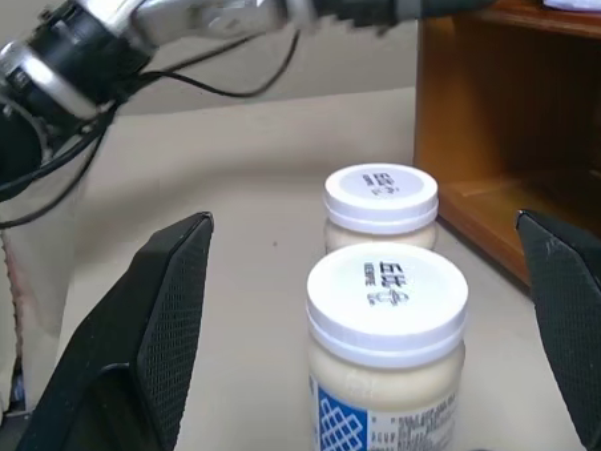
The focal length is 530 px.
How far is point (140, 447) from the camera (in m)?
0.075
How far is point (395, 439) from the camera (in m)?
0.176
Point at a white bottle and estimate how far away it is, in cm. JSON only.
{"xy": [387, 302], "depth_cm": 17.5}
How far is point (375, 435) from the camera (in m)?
0.176
